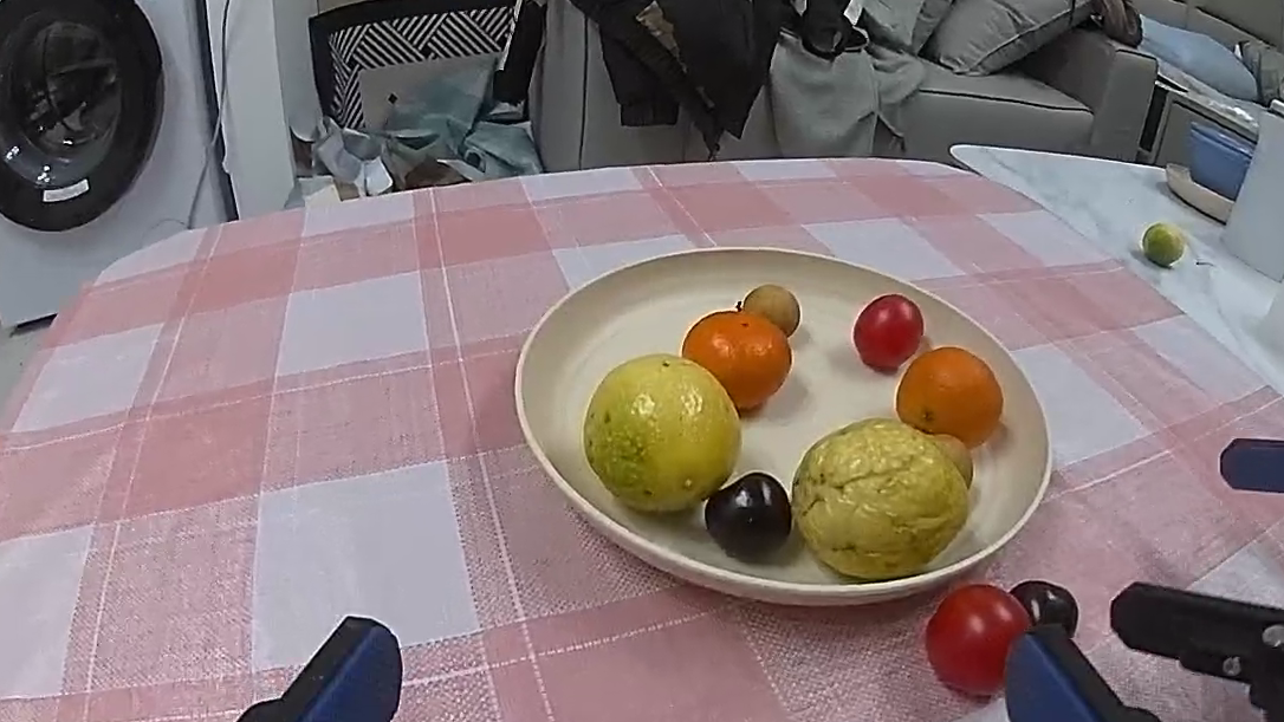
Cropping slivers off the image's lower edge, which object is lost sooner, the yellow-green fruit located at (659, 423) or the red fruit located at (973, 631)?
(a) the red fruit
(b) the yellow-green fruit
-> (a)
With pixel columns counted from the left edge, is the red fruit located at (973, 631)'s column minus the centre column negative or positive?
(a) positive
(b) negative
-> (a)
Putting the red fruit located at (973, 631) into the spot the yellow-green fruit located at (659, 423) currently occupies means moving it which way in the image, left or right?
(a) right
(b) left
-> (b)
